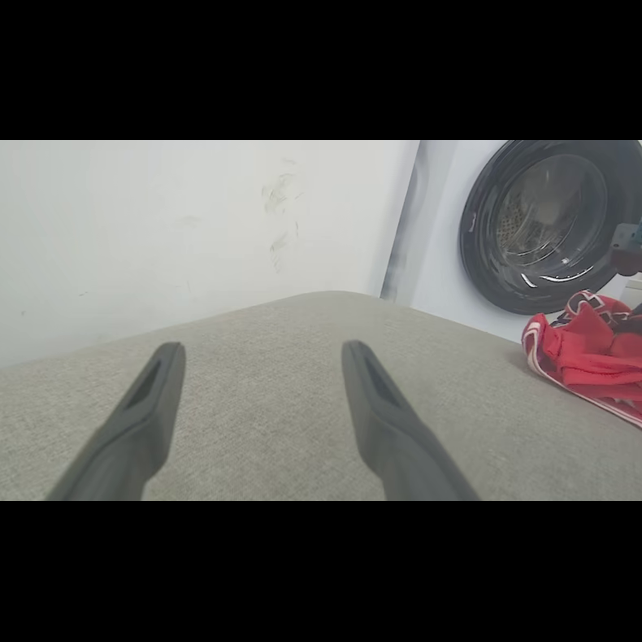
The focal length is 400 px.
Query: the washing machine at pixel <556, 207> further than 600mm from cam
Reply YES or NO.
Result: YES
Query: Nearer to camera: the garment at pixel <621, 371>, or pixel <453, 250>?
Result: garment at pixel <621, 371>
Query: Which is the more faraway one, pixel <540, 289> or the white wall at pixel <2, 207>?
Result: pixel <540, 289>
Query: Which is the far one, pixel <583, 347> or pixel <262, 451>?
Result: pixel <583, 347>
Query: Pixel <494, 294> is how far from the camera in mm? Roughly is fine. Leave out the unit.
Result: 1098
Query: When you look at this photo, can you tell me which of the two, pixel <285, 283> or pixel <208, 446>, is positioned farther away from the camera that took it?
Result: pixel <285, 283>
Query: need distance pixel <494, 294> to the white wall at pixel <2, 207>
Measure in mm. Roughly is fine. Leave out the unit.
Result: 1064
